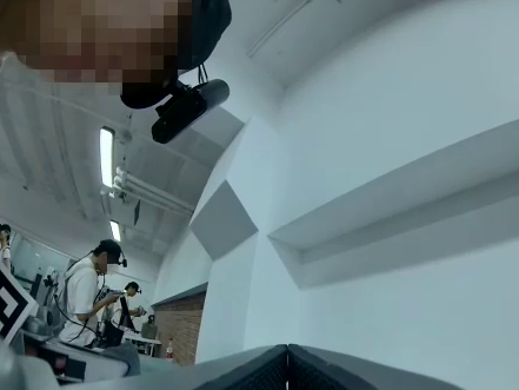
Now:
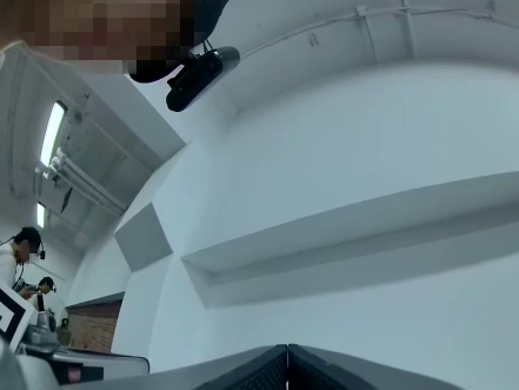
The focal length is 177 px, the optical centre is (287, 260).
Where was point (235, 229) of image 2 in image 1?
[333, 188]
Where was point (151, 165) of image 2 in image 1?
[210, 162]
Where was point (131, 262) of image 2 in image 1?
[211, 250]
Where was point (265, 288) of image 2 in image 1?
[374, 257]
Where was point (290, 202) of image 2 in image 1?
[399, 143]
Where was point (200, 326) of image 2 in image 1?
[295, 310]
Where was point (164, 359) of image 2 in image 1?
hidden
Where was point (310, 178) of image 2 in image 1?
[413, 115]
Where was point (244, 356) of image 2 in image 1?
on the gripper
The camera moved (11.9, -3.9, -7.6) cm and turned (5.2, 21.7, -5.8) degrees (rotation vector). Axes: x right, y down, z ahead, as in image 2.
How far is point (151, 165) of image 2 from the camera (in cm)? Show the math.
Match in image 1: (210, 162)
Lens distortion: too large to triangulate
Depth: about 169.4 cm
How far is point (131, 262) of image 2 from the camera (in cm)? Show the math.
Match in image 1: (211, 250)
Lens distortion: too large to triangulate
Depth: about 66.6 cm
